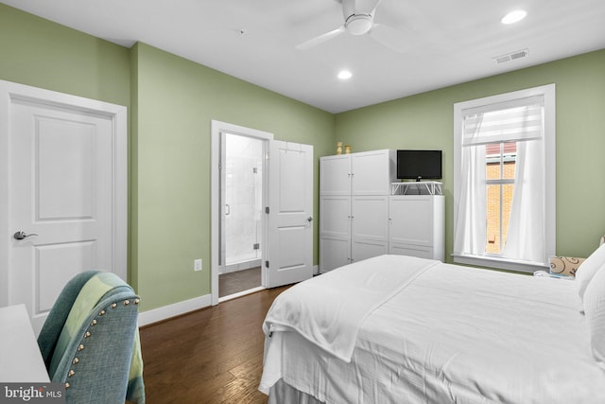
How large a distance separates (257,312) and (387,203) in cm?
220

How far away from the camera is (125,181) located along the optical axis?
292cm

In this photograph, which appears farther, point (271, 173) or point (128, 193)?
point (271, 173)

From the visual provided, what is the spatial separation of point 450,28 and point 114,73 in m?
3.16

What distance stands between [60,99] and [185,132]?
3.49ft

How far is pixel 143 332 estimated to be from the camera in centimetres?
274

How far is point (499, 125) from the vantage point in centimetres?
353

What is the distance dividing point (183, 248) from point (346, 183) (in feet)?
8.15

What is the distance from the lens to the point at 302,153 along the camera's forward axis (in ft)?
14.6

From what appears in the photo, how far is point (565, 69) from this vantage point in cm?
311

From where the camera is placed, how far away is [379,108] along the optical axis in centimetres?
462

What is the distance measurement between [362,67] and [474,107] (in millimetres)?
1524

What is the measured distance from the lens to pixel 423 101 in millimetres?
4152

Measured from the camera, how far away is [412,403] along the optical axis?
1122mm

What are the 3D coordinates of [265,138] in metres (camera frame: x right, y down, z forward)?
(-0.51, -0.86, 4.02)

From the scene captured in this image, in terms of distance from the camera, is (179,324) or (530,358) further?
(179,324)

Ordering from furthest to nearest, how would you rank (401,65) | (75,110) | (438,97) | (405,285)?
(438,97) → (401,65) → (75,110) → (405,285)

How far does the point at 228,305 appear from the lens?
348 cm

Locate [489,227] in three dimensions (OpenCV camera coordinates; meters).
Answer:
(2.31, 0.32, 3.65)

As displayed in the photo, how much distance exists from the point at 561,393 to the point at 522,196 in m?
3.09

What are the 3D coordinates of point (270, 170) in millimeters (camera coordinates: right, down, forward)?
(-433, -426, 4039)

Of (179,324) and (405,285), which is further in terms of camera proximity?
(179,324)

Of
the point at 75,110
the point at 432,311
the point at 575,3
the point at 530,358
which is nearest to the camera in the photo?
the point at 530,358
